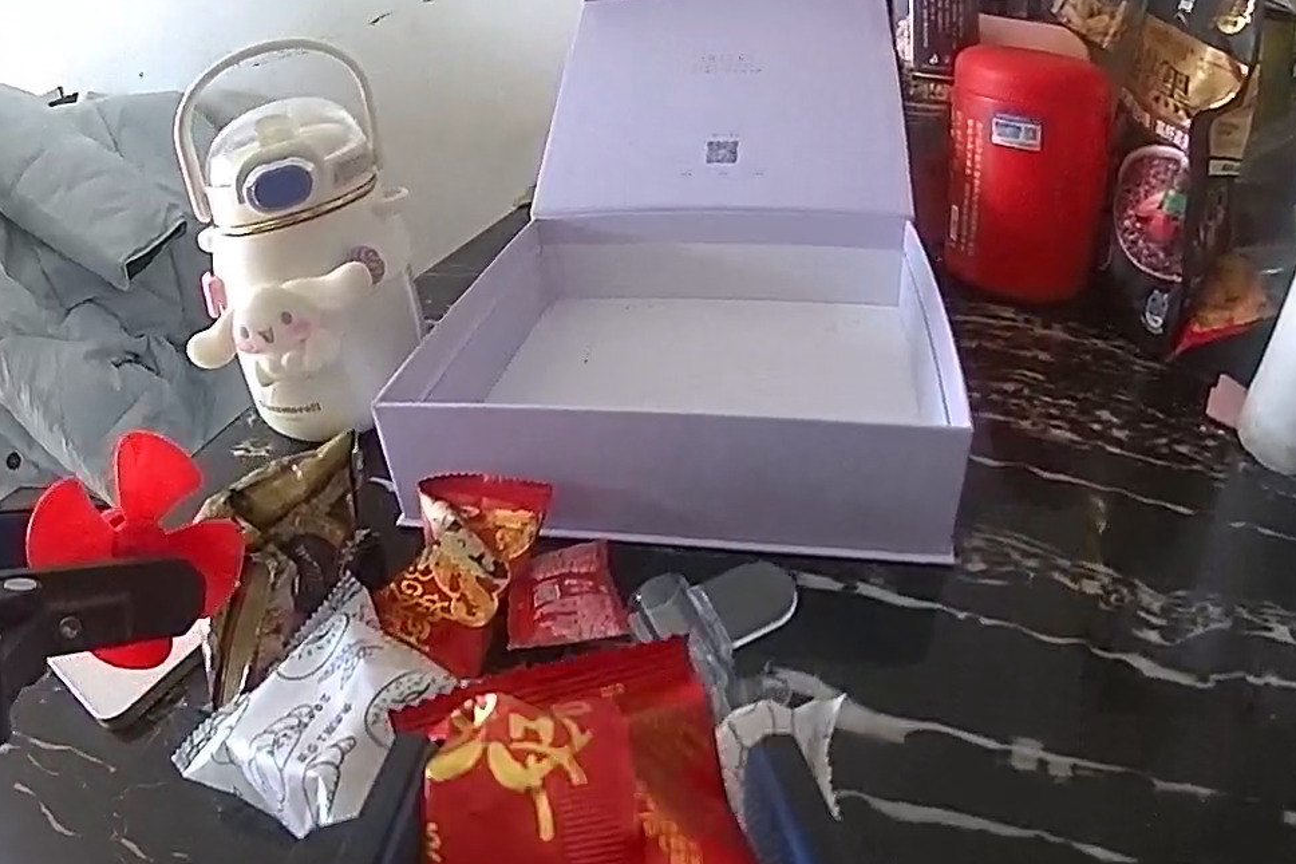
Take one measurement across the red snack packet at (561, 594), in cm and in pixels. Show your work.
Real size ≈ 3.6 cm
Endpoints: (508, 603), (615, 587)
Size in pixels = √((615 - 508)² + (603 - 587)²) = 108 px
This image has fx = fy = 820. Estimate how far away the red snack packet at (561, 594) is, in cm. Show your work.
Depth = focal length · real size / size in pixels = 820 · 3.6 / 108 = 27.3 cm
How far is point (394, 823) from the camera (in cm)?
9.4
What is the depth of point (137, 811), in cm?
24.5
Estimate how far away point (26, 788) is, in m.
0.253
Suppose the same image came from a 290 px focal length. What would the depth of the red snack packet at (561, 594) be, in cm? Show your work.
Depth = focal length · real size / size in pixels = 290 · 3.6 / 108 = 9.7 cm
